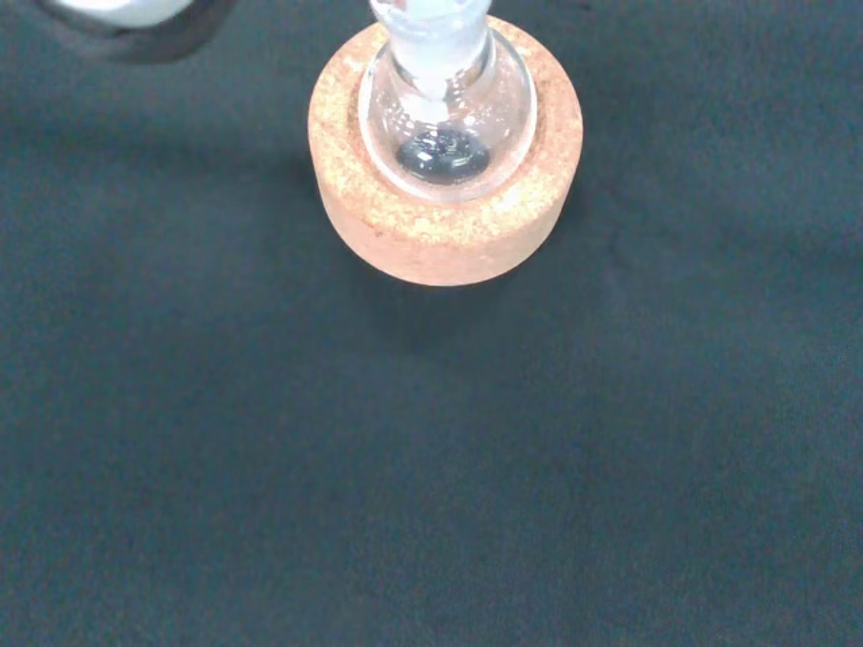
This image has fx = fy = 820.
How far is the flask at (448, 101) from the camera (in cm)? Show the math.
Physical size ≈ 4.9 cm
Endpoints: (359, 101), (536, 101)
Size in pixels = 536 - 359 = 177 px
Distance = focal length · physical size / size in pixels = 820 · 4.9 / 177 = 22.7 cm
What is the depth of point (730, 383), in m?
0.24
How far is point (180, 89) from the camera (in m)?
0.27
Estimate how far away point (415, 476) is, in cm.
22.9
